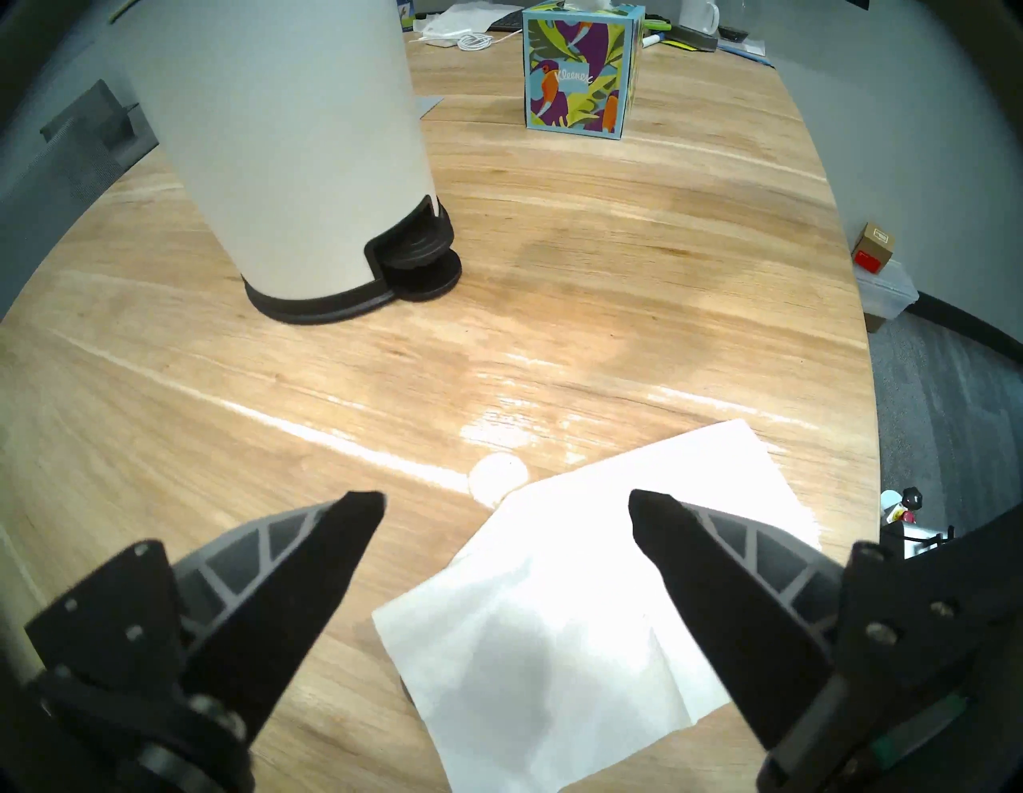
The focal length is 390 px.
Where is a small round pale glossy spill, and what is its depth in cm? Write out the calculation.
Pixel: (499, 474)
Endpoints: (472, 496), (519, 459)
Apparent size = √((519 - 472)² + (496 - 459)²) = 60 px
Actual size ≈ 3.3 cm
Depth = focal length · actual size / apparent size = 390 · 3.3 / 60 = 21.4 cm
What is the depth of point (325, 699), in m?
0.16
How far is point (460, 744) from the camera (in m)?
0.14
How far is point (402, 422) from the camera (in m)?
0.23
